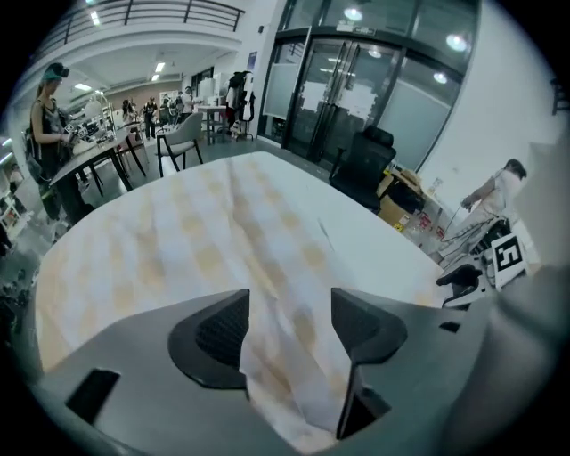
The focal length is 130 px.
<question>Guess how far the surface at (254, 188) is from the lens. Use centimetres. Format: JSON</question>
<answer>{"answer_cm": 26.9}</answer>
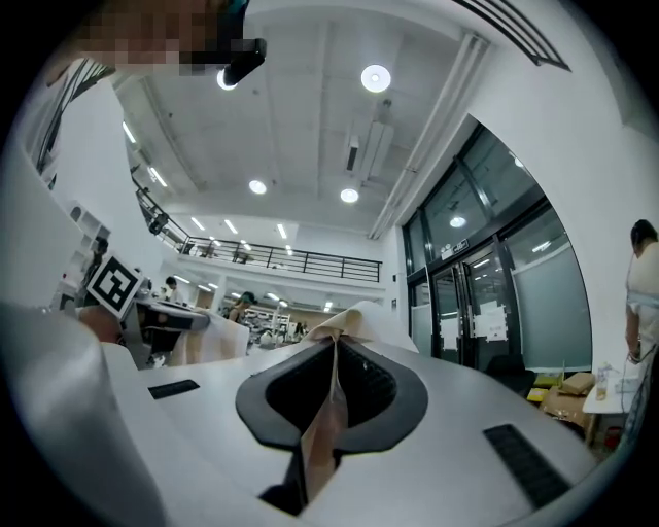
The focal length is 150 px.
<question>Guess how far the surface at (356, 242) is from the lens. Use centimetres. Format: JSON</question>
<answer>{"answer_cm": 564.7}</answer>
